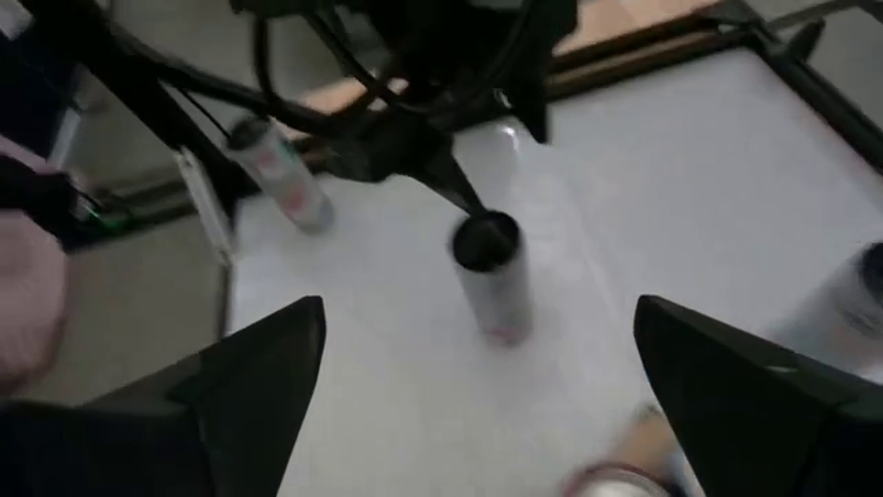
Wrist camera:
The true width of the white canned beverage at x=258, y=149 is 5.3 cm.
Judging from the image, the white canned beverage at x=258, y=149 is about 15.8 cm long.
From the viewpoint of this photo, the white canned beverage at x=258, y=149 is 45.9 cm away.
